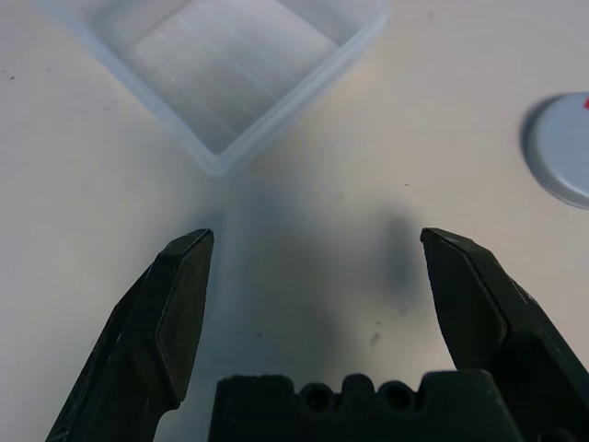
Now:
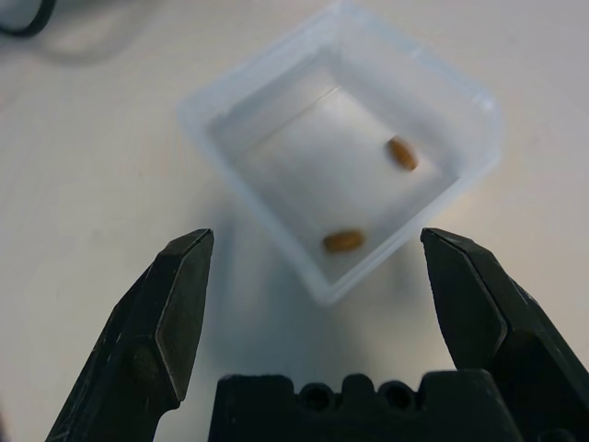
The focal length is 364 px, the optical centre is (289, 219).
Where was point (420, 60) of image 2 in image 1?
out of view
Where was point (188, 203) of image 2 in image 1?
[73, 100]
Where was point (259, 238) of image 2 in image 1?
[150, 127]
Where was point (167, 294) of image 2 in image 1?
on the gripper
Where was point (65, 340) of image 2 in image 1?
out of view
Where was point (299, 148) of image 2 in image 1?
[188, 35]
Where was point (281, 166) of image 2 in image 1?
[169, 54]
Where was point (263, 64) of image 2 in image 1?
out of view
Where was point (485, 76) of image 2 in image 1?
out of view
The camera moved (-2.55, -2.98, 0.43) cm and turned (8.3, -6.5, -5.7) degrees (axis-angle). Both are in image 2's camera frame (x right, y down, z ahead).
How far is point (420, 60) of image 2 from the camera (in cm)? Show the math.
Match in image 1: out of view, so can't triangulate
Depth ~ 19.0 cm
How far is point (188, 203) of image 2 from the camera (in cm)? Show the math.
Match in image 1: (73, 100)
Lens distortion: small
Without the rotation = (73, 100) rotated by (-8.3, 6.5, 5.7) degrees = (141, 144)
Parallax in y = 144 - 203 = -59 px
Pixels from centre = 144 - 219 = -75 px
Depth = (focal length * move down - pixels from centre * move ahead) / parallax = (364 * (-2.98) - (-75) * 0.43) / (-59) = (-1084.72 - (-32.25)) / (-59) = -1052.47 / (-59) = 17.8 cm
